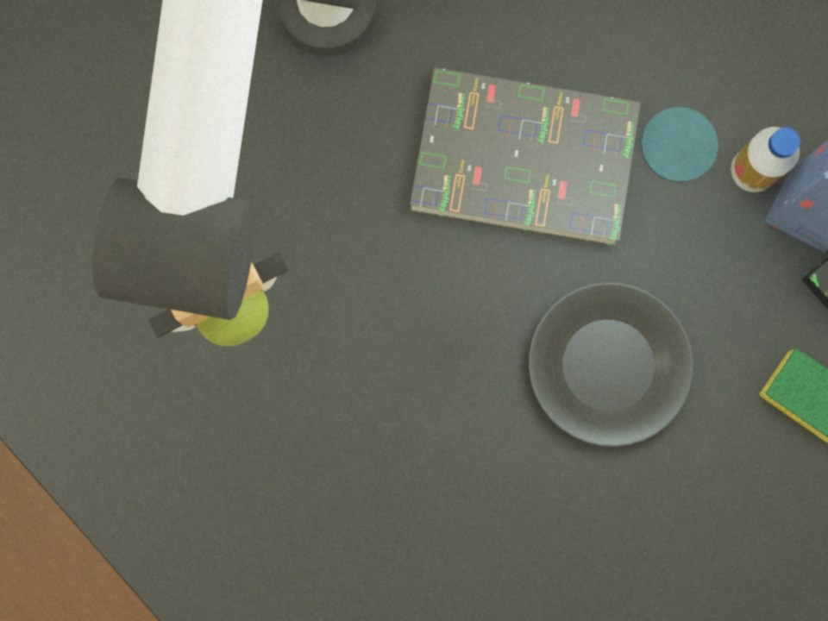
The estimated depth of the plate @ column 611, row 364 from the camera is one hundred thirty-eight centimetres.
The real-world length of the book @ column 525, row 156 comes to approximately twenty-four centimetres.
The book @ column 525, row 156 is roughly seventeen centimetres across.
